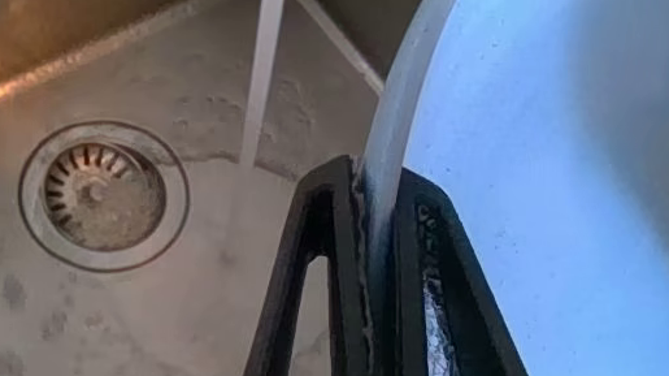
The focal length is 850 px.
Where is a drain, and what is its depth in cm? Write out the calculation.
Position in the image: (100, 194)
Endpoints: (20, 197), (187, 197)
Apparent span = 187 - 20 = 167 px
Physical span: about 10.8 cm
Depth = focal length * physical span / apparent span = 850 * 10.8 / 167 = 55.0 cm
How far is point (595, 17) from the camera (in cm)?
17.3
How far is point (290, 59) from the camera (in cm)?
63.0
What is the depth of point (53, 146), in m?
0.564
